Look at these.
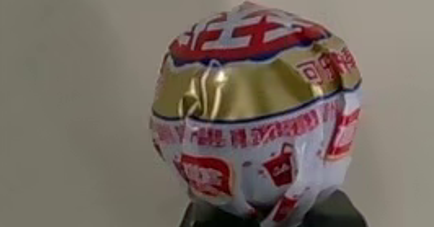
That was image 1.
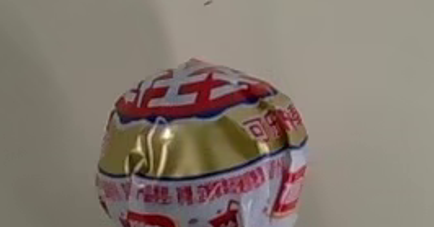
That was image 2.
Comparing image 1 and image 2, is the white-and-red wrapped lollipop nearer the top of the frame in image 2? no
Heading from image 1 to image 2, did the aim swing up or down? up
